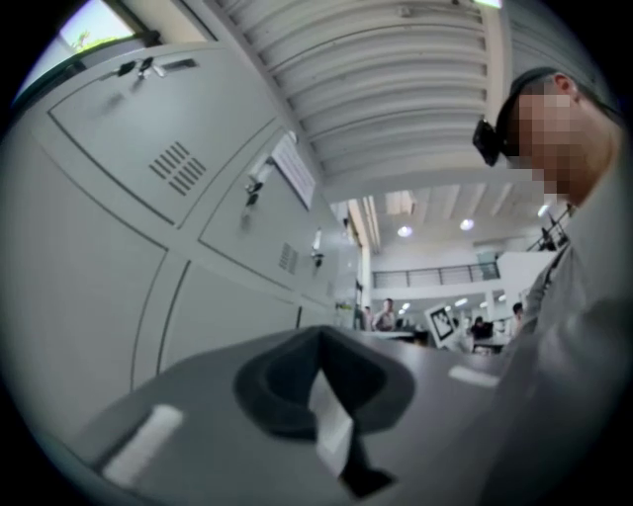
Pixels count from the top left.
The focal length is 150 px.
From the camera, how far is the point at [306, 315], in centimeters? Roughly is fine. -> about 39 centimeters
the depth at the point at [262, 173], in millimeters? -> about 297 millimeters
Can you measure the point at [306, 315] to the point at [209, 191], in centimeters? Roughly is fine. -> about 36 centimeters
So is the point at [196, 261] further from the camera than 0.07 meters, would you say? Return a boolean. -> true
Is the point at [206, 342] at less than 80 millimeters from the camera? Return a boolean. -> false
